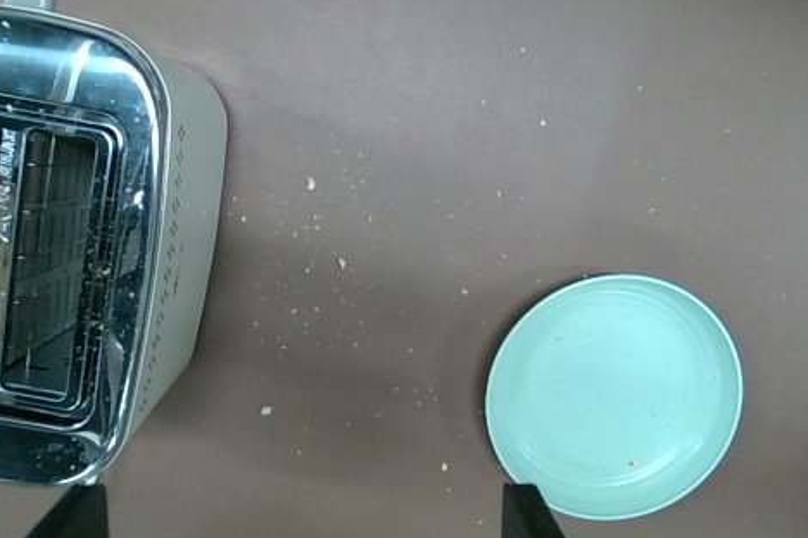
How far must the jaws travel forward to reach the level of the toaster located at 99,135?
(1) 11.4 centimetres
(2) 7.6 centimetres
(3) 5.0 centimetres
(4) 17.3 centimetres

4

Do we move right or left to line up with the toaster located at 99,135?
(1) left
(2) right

1

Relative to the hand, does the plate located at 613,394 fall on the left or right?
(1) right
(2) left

1

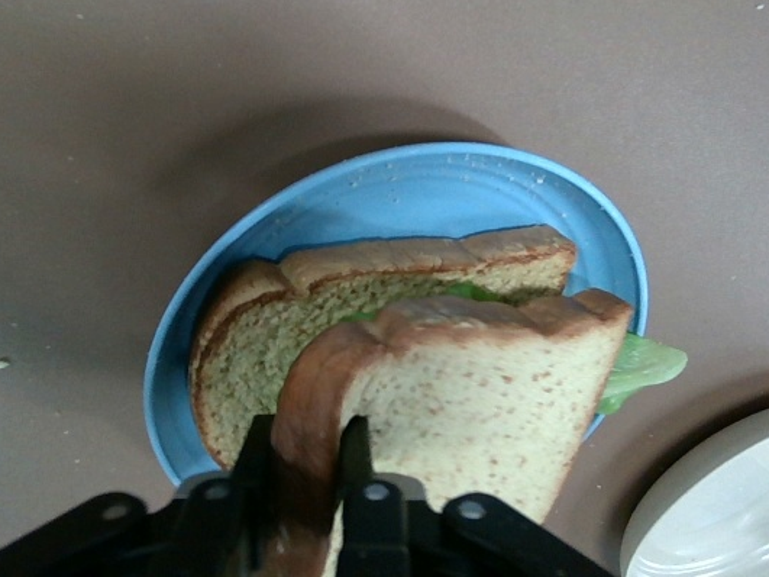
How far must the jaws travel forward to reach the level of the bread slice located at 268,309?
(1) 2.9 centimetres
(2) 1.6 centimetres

1

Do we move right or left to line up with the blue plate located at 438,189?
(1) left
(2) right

2

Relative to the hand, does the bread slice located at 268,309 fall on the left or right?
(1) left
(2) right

1

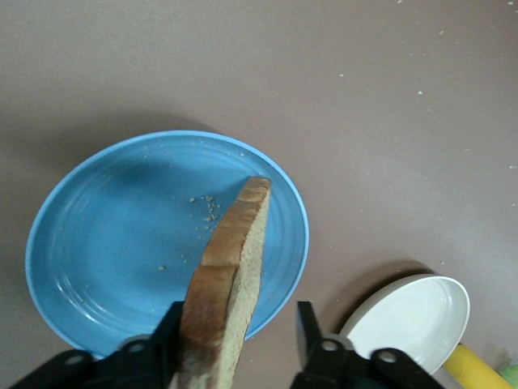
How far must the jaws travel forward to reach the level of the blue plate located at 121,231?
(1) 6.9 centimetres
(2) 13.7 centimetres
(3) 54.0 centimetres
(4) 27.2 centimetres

1

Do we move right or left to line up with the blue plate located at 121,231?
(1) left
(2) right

1

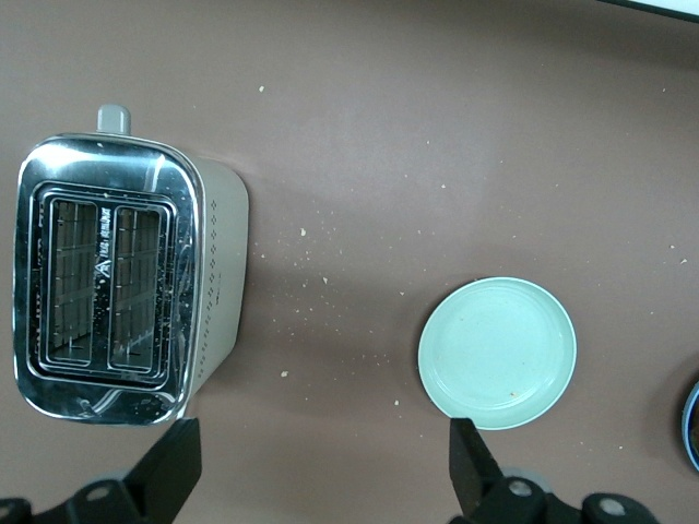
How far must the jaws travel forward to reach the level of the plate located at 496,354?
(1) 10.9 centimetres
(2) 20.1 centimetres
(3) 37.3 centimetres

3

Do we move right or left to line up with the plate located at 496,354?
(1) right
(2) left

1

